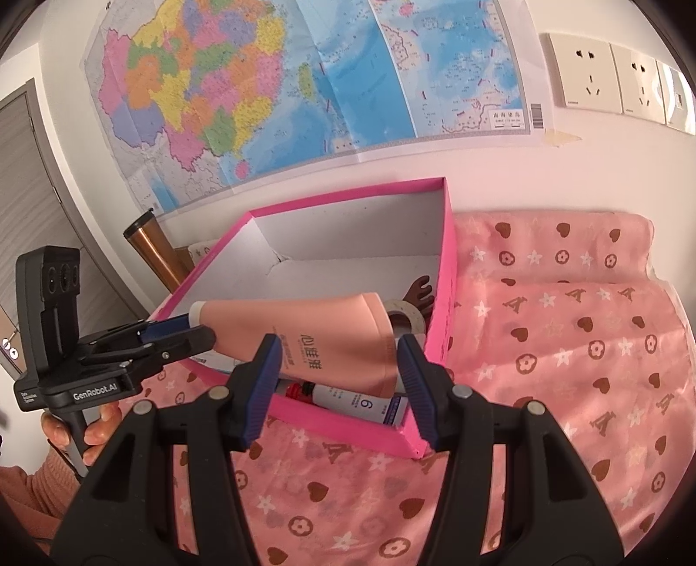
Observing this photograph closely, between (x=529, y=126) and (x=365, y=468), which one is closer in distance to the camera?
(x=365, y=468)

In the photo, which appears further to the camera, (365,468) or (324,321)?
(365,468)

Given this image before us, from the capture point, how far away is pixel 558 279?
0.827 ft

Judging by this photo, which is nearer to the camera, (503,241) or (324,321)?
(324,321)

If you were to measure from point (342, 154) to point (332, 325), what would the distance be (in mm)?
264

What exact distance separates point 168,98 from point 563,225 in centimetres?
65.3

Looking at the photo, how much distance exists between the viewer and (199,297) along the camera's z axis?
0.329 metres

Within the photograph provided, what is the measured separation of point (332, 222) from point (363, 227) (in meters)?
0.044

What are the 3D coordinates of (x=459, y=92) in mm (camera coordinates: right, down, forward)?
(129, -193, 216)

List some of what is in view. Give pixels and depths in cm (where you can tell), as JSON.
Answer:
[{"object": "red cap", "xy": [296, 391], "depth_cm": 25.0}, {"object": "pink patterned cloth", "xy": [566, 348]}]

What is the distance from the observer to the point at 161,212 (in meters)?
0.608

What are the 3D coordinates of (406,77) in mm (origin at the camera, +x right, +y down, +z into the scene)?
(74, -213, 226)

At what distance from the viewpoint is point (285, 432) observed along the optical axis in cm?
22.9

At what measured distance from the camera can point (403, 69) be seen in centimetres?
22.1

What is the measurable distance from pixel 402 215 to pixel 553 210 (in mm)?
205

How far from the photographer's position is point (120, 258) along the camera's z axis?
3.600 ft

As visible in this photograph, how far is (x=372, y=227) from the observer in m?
0.340

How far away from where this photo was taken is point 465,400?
0.069 m
